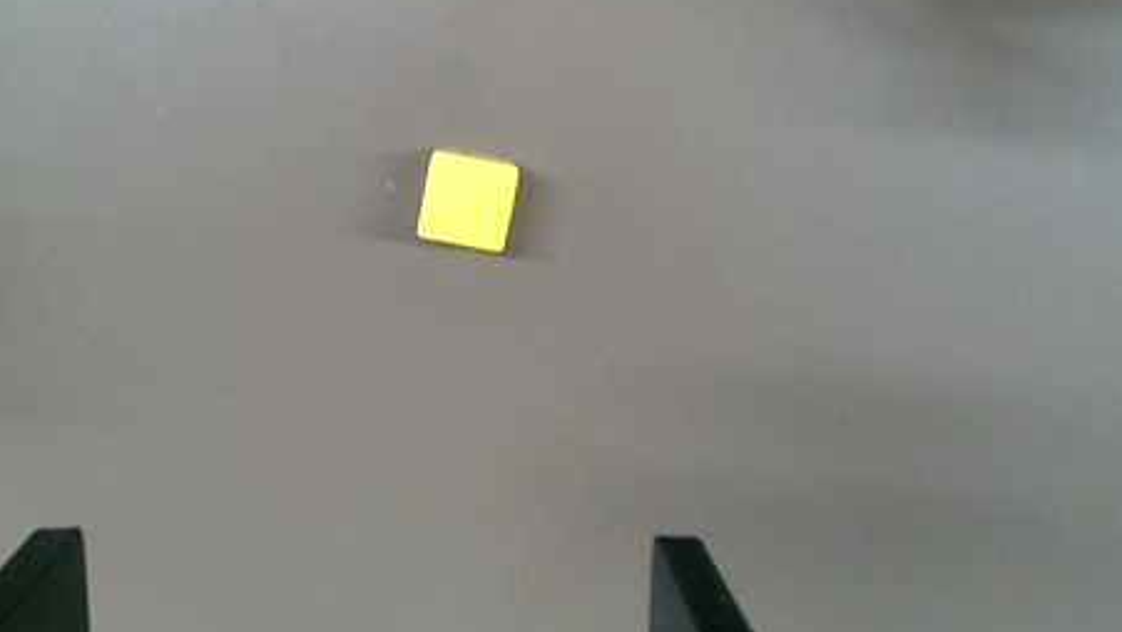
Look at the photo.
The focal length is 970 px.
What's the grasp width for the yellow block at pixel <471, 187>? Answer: The real-world width of the yellow block at pixel <471, 187> is close to 5.0 centimeters.
